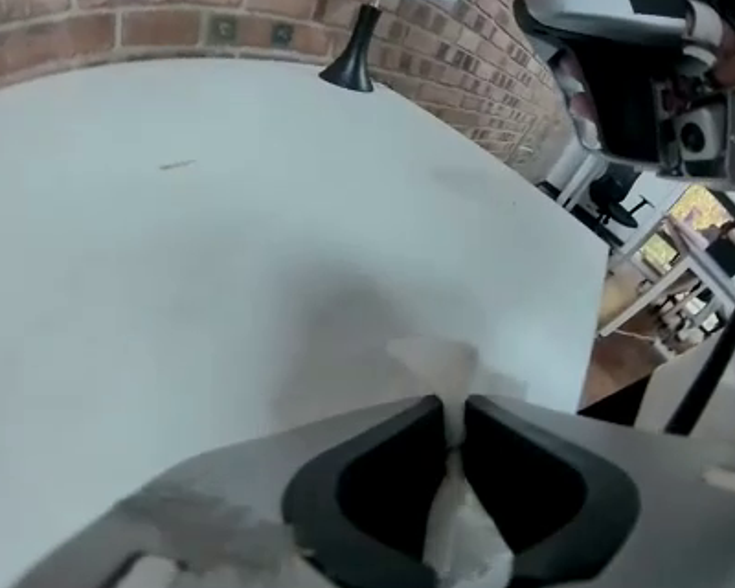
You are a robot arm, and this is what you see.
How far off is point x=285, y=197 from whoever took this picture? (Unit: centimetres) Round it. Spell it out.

Eighteen centimetres

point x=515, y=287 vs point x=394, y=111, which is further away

Point x=394, y=111

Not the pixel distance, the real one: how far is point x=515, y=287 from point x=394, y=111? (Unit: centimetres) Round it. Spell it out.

Thirty-four centimetres

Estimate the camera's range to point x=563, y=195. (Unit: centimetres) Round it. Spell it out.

Two hundred forty-five centimetres

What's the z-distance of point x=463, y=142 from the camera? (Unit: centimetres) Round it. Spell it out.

Thirty-eight centimetres

